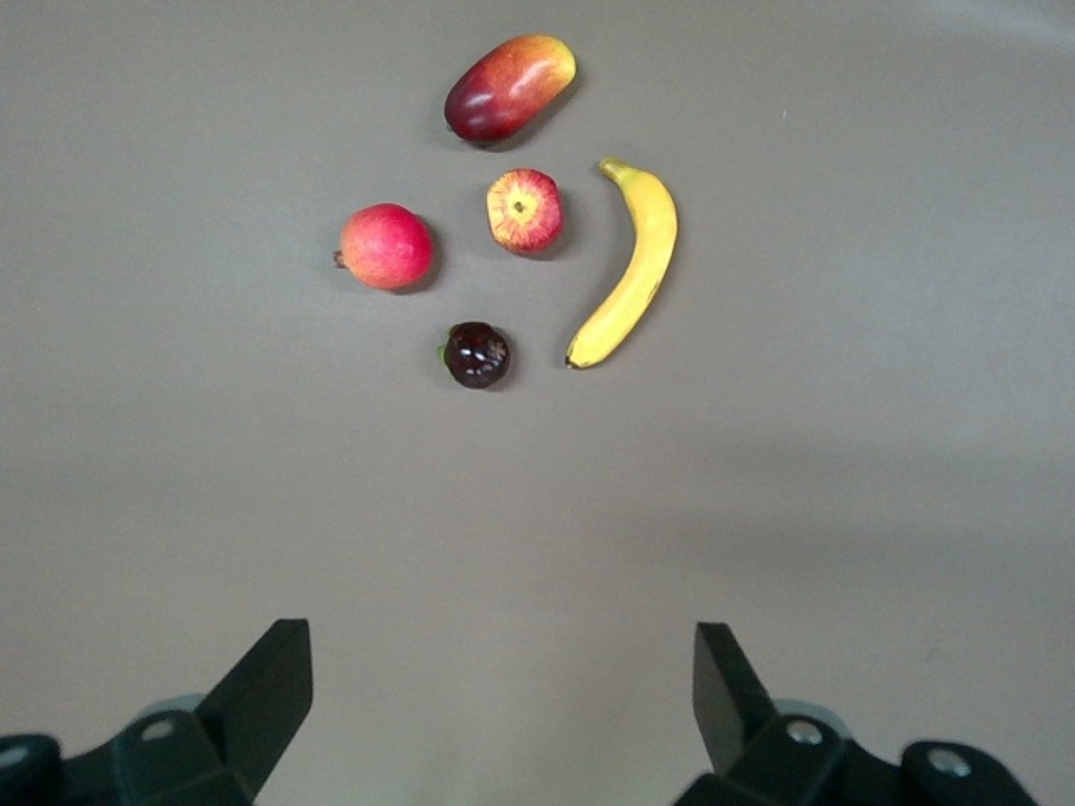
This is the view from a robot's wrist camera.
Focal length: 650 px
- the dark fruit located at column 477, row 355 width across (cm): 5.9
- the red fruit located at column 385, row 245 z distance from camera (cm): 55.6
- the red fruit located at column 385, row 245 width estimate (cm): 7.9
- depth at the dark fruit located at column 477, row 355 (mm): 577
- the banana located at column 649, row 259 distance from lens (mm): 570
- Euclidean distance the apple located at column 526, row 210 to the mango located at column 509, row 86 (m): 0.106
